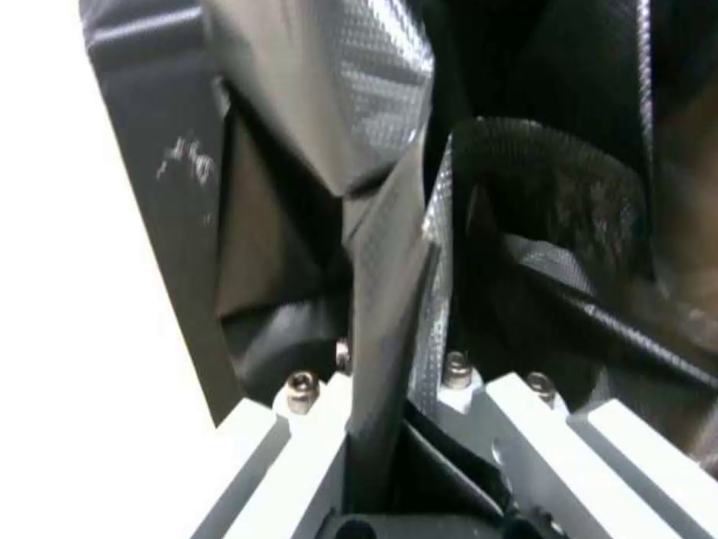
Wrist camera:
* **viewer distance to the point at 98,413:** 0.17 m
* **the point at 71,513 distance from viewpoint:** 0.17 m
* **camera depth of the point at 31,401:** 0.16 m
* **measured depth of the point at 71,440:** 0.16 m
